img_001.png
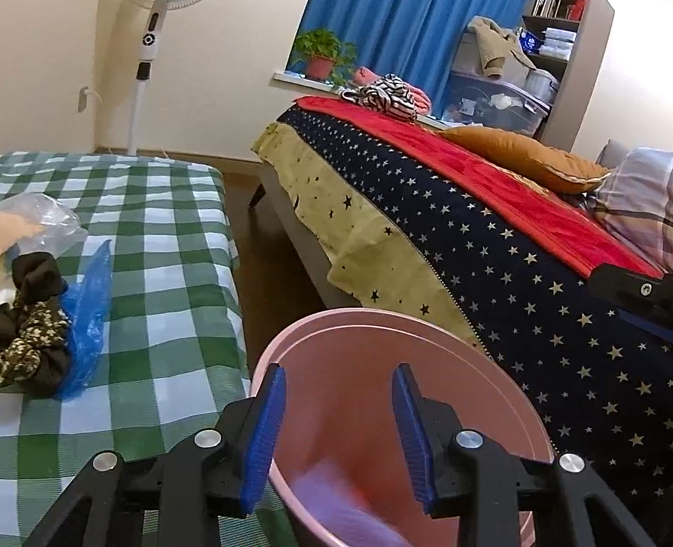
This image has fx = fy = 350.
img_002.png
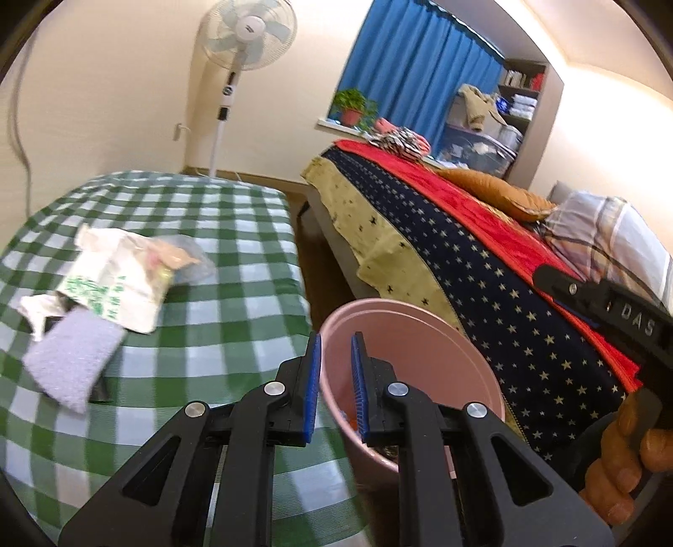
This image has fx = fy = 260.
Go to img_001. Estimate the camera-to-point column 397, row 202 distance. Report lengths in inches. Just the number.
18.6

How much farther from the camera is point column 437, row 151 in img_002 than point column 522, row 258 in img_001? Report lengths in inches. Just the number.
76.7

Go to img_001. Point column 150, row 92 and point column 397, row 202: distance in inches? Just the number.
49.9

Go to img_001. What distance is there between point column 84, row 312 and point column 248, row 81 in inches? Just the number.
56.9

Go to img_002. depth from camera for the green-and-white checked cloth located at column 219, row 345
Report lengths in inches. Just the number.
7.8

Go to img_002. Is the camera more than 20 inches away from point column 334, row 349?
no

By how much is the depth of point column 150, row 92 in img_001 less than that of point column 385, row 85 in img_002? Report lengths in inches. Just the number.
25.1

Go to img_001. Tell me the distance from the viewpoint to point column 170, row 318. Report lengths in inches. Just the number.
8.6

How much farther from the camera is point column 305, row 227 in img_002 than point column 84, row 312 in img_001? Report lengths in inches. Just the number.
43.3

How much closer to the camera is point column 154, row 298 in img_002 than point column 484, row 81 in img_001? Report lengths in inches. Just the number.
67.6

